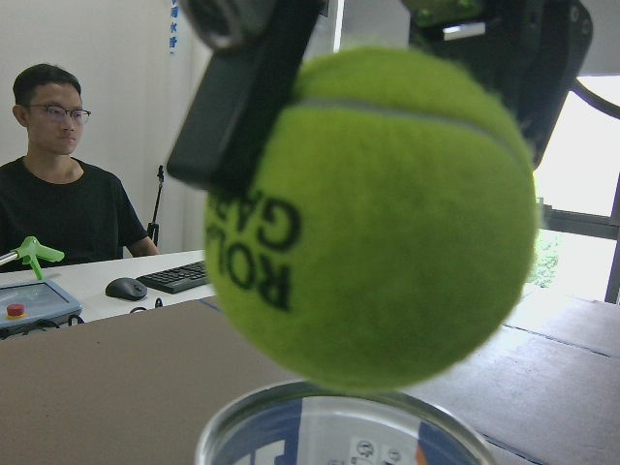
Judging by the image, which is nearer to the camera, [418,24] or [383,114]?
[383,114]

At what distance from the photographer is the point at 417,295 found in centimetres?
10.6

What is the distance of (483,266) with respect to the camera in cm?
10.8

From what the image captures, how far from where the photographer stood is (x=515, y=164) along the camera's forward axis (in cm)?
11.2

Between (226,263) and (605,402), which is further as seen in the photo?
(605,402)

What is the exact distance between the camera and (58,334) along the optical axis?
2.095 feet

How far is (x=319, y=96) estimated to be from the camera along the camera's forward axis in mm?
111

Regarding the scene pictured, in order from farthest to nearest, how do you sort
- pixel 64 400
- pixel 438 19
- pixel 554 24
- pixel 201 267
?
1. pixel 201 267
2. pixel 64 400
3. pixel 438 19
4. pixel 554 24

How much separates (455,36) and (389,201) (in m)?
0.146

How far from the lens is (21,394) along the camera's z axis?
48.4 centimetres

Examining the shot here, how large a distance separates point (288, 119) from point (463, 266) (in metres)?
0.055

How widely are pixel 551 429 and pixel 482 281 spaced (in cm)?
51.2

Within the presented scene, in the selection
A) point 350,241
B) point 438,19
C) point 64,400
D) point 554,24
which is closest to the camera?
point 350,241

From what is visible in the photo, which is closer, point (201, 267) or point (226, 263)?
point (226, 263)

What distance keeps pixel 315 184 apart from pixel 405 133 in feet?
0.078

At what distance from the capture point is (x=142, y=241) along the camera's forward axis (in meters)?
1.647

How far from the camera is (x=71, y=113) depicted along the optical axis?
4.514 feet

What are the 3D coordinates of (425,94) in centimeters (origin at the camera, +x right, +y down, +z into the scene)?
(2.8, -3.4, 10.8)

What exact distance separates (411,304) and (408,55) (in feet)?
0.200

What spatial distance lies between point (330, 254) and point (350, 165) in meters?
0.021

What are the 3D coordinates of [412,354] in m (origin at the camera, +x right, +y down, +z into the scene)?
(0.025, 0.030, 0.113)

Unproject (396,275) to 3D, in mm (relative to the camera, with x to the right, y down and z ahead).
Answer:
(20, 9, 105)

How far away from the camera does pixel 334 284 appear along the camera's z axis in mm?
105
